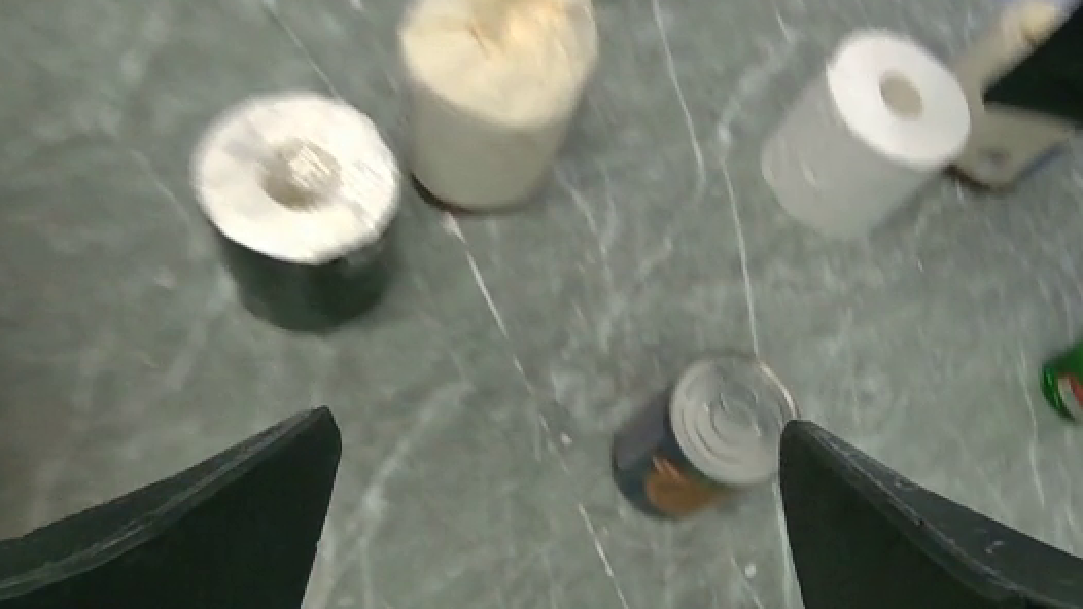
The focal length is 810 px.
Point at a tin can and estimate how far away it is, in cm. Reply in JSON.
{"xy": [701, 443], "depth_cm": 41.2}
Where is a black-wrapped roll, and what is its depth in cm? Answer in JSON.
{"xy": [293, 171], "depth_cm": 40.8}
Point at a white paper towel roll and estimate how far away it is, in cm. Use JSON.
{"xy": [880, 124], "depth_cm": 53.8}
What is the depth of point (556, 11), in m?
0.46
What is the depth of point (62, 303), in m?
0.46
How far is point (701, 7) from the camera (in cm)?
68.0
